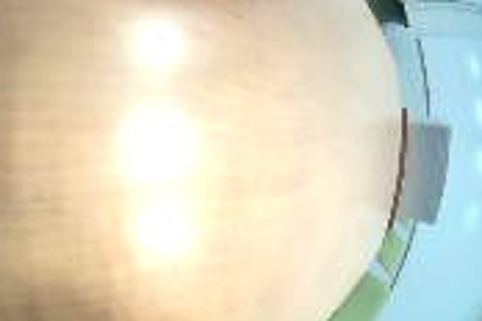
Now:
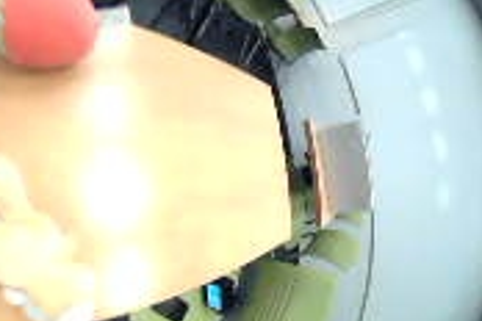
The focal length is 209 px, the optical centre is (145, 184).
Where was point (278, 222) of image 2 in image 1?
[380, 233]
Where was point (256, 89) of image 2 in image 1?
[393, 71]
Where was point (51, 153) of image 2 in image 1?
[265, 163]
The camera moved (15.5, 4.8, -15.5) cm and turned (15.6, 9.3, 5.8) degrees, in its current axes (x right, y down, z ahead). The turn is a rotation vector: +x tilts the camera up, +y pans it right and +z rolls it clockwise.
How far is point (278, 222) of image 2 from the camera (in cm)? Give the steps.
Same point in image 1: (380, 233)
Lens distortion: too large to triangulate
Estimated depth: about 51.3 cm
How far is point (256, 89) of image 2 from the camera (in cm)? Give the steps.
Same point in image 1: (393, 71)
Lens distortion: too large to triangulate
Estimated depth: about 50.8 cm
